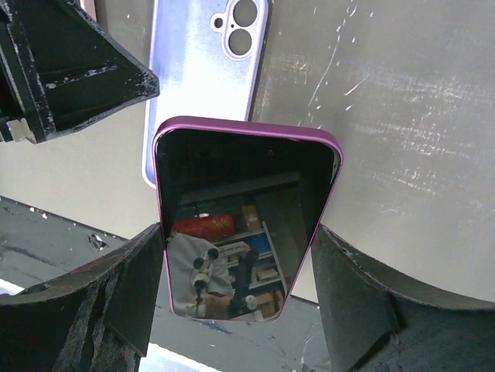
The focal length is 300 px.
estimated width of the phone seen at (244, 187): 3 in
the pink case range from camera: 4 in
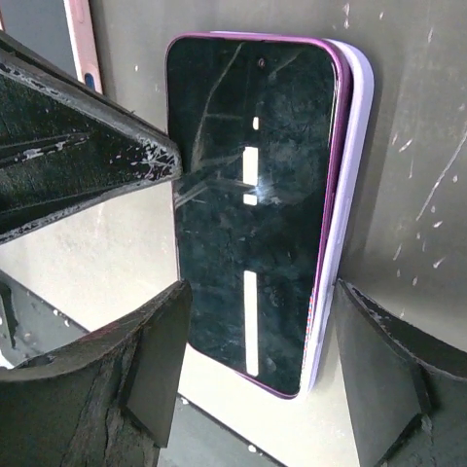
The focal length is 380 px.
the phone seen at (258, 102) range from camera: 5 in
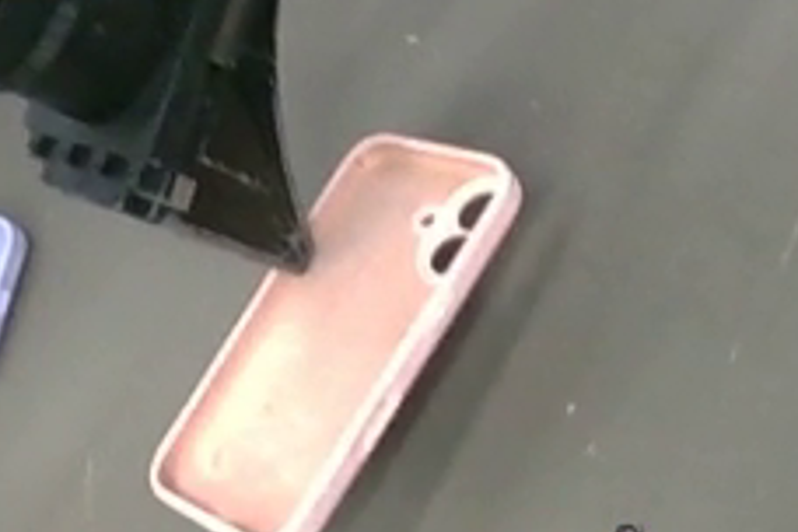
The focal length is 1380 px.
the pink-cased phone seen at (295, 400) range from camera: 19 in
